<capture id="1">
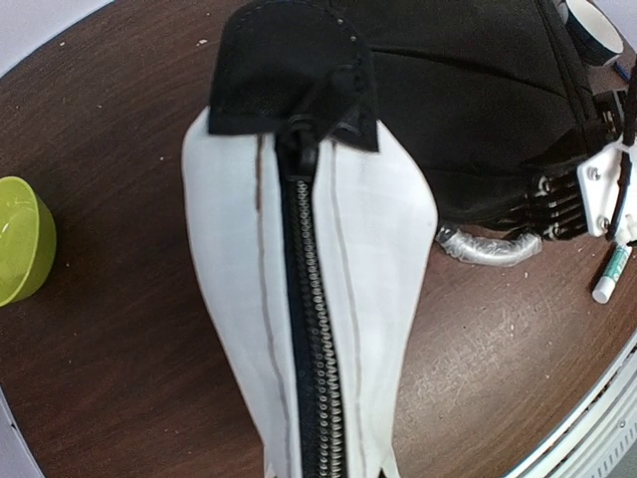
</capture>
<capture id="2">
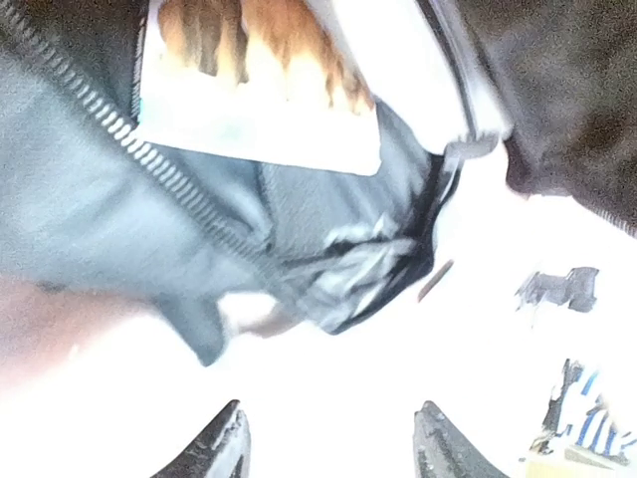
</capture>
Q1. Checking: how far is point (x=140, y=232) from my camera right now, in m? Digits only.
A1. 0.144

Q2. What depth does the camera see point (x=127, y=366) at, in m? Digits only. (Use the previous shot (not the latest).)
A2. 0.230

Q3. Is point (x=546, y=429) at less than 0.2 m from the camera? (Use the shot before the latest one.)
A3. No

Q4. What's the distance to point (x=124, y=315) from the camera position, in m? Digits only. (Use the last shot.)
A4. 0.140

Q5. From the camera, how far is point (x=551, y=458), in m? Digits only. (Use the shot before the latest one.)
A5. 0.242

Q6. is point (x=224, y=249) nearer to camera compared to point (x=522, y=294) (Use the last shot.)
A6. Yes

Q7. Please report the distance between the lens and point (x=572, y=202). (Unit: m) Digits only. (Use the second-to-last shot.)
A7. 0.130

